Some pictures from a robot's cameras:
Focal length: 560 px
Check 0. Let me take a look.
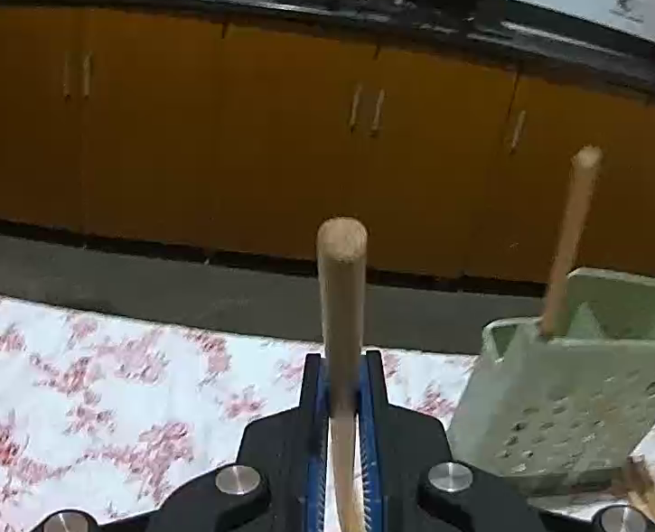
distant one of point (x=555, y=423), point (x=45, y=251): point (x=45, y=251)
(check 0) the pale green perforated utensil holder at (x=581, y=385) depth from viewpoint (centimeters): 26.9
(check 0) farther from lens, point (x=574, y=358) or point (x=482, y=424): point (x=482, y=424)
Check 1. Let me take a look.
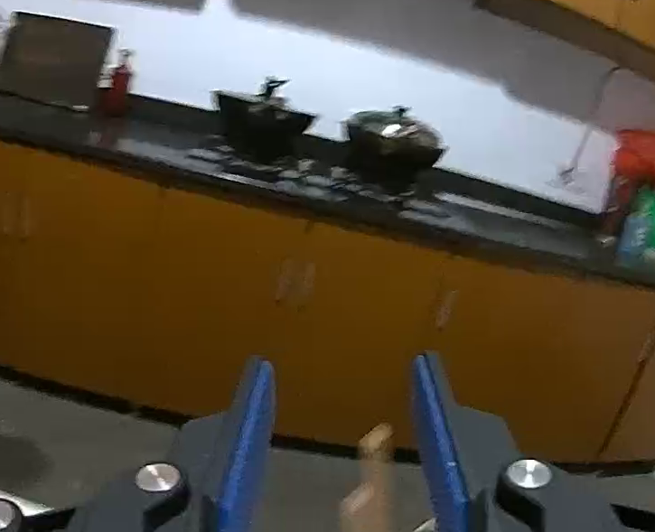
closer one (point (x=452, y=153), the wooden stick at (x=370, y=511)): wooden stick at (x=370, y=511)
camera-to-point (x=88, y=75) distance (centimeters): 168.4
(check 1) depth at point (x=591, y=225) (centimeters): 203.2
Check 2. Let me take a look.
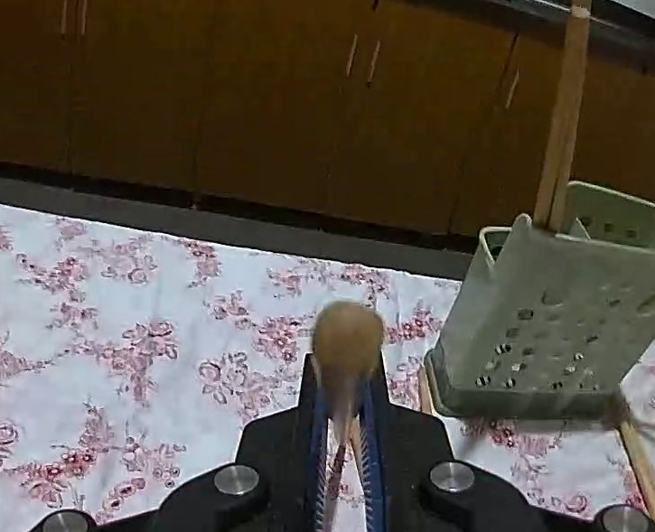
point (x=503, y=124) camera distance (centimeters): 143.3
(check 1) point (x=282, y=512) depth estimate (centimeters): 133.0
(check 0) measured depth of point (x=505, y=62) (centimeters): 129.5
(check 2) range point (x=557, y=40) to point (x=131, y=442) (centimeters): 141.5
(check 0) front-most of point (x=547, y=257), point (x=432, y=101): point (x=432, y=101)
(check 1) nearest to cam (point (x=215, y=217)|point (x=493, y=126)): point (x=215, y=217)
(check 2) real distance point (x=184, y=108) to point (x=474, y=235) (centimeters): 92.1
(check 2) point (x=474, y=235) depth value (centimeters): 165.7
